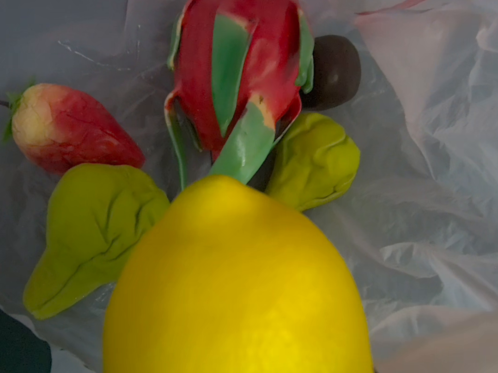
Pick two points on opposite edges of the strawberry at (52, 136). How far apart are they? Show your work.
Actual size ~ 4.7 cm
Edge pixels: (29, 159), (93, 98)
Size in the image = sqrt((93 - 29)**2 + (159 - 98)**2) = 88 px
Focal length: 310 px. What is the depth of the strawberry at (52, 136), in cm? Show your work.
Depth = focal length * actual size / size in the image = 310 * 4.7 / 88 = 16.6 cm
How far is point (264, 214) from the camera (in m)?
0.077
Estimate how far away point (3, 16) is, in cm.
21.8
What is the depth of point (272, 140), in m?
0.198
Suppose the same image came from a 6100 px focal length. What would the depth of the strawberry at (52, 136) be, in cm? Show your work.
Depth = focal length * actual size / size in the image = 6100 * 4.7 / 88 = 325.8 cm
